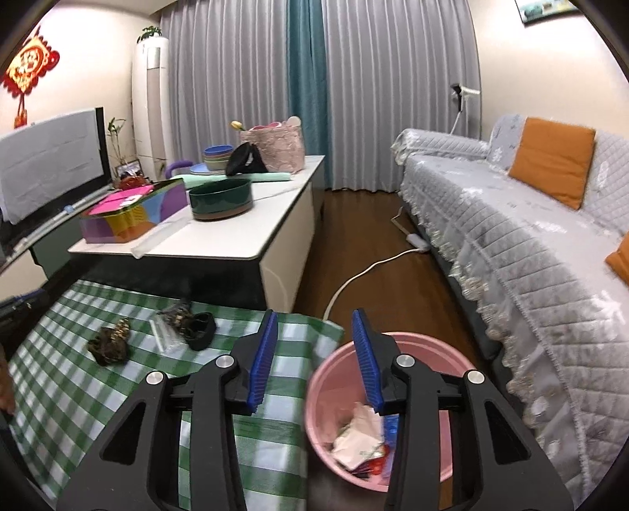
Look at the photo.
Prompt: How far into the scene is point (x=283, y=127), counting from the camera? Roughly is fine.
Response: About 0.8 m

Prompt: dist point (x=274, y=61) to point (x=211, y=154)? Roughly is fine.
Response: About 1.5 m

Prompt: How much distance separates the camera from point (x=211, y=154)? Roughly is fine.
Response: About 0.8 m

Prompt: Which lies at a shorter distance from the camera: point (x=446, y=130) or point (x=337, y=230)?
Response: Point (x=337, y=230)

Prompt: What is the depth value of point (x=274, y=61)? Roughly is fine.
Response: About 1.6 m

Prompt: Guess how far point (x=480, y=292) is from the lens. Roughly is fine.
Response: About 0.6 m

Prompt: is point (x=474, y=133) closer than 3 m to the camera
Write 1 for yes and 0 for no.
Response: 1

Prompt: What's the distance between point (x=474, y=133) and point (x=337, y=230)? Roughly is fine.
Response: About 1.6 m

